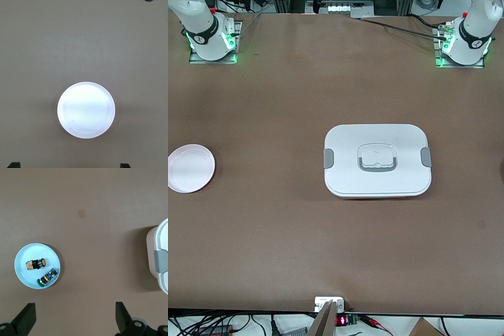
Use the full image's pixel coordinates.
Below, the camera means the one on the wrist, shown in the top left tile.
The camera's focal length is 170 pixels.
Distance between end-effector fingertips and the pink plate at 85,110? 39 cm from the fingertips.
